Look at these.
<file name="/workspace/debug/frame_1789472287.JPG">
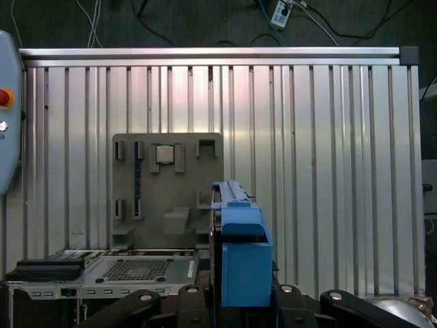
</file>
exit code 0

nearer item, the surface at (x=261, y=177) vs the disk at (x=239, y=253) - the disk at (x=239, y=253)
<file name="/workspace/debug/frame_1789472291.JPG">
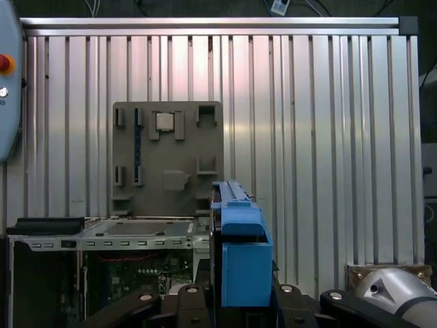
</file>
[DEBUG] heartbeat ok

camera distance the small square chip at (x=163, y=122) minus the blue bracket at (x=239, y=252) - 39.9 centimeters
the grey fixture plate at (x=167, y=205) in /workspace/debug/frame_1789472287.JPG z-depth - 51.3 centimeters
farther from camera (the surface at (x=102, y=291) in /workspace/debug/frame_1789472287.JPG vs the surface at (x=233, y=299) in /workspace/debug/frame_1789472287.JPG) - the surface at (x=102, y=291) in /workspace/debug/frame_1789472287.JPG
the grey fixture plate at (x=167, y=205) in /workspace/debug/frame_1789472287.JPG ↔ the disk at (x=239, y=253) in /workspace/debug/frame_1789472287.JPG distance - 41.9 centimeters
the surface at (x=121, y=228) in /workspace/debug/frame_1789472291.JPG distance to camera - 39.8 centimeters
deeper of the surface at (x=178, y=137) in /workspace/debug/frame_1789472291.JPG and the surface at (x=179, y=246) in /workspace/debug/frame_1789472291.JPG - the surface at (x=178, y=137) in /workspace/debug/frame_1789472291.JPG
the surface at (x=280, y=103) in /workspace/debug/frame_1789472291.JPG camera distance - 53.2 centimeters
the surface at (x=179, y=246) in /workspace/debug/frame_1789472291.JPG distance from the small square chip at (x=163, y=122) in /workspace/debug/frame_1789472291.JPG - 25.0 centimeters
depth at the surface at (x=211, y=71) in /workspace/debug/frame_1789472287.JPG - 53.3 centimeters
